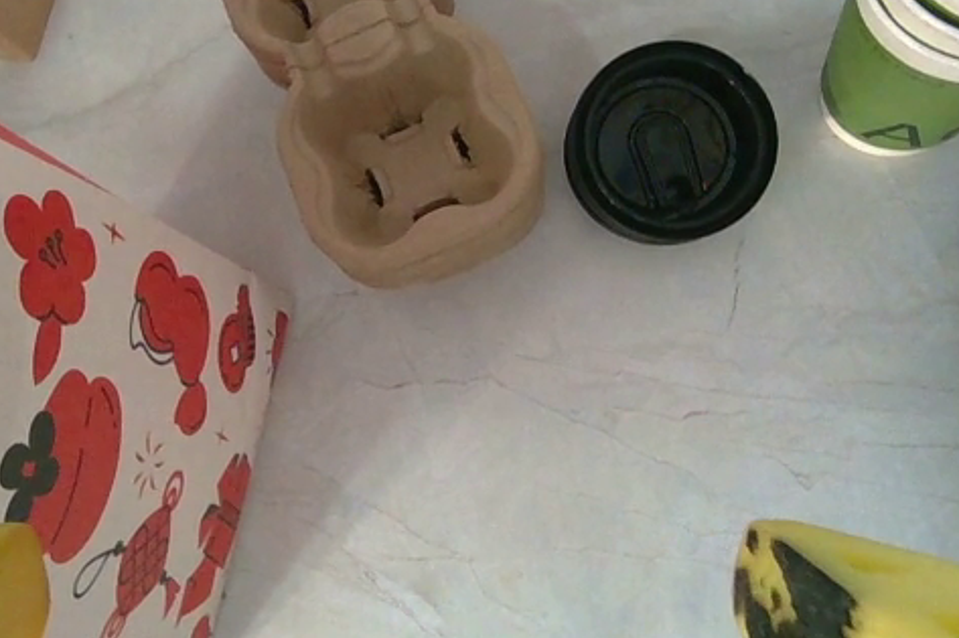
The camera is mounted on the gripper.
> Which half of the frame is the better place to drop a tool that must not touch the black lid, left or right?
left
> The black lid would fall on which page of a book spread, left or right, if the image is printed as-is?
right
> Sweeping your eyes across from the left edge, would the red-printed paper bag seen at (63, 371) be seen after or before the midpoint?
before
